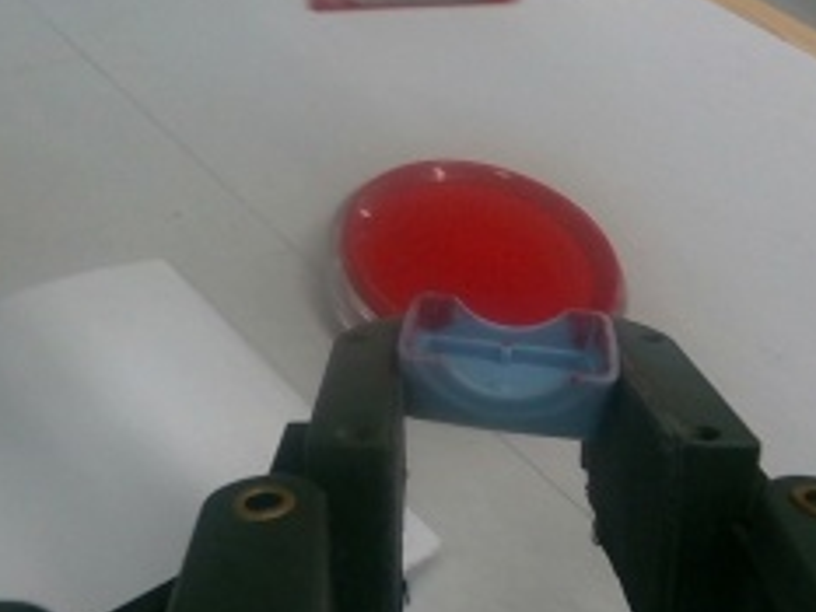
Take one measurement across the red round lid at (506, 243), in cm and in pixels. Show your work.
Real size ≈ 7.4 cm
Endpoints: (341, 243), (607, 243)
Apparent size = 607 − 341 = 266 px
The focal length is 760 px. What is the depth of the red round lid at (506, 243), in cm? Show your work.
Depth = focal length × real size / apparent size = 760 × 7.4 / 266 = 21.1 cm
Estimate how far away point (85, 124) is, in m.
0.224
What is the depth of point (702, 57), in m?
0.338
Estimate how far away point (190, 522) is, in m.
0.144
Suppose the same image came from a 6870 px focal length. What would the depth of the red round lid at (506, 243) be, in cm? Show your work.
Depth = focal length × real size / apparent size = 6870 × 7.4 / 266 = 191.1 cm
